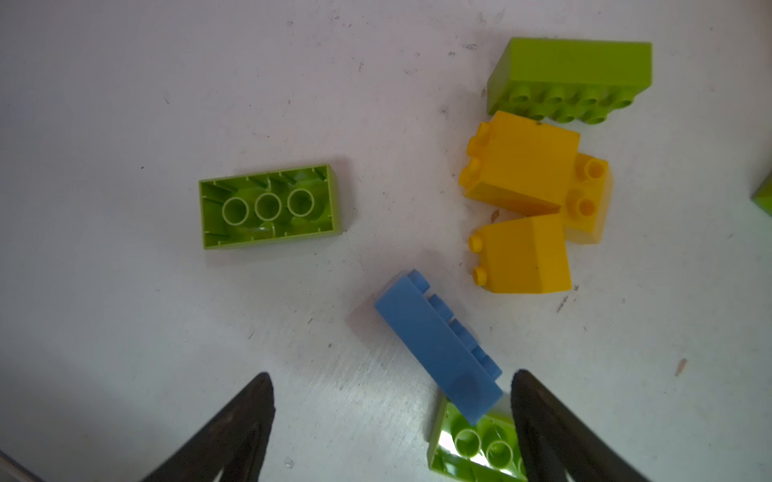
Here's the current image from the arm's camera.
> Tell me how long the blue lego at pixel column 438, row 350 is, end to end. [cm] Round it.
Approximately 7 cm.
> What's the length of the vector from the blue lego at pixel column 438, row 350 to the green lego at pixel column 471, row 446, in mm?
About 57 mm.
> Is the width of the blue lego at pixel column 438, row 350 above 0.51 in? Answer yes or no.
yes
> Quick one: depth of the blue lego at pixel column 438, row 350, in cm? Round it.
It's roughly 12 cm from the lens.
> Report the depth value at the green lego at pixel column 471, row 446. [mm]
Roughly 134 mm from the viewpoint.
